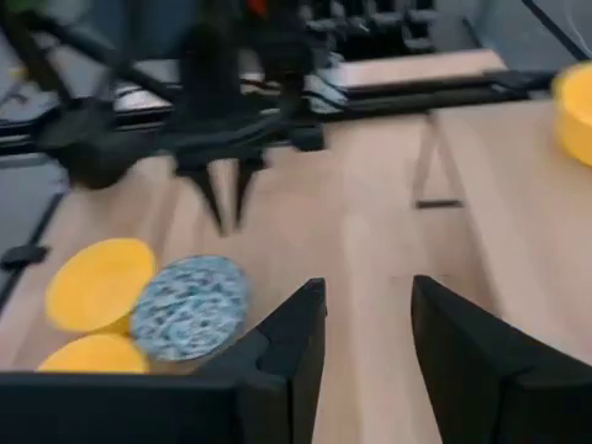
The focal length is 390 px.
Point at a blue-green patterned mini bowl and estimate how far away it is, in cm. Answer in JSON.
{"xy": [191, 308], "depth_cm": 43.3}
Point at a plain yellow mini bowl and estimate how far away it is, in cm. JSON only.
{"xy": [104, 353], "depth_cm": 39.5}
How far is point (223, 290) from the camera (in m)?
0.437
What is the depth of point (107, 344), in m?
0.398
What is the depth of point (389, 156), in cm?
59.5
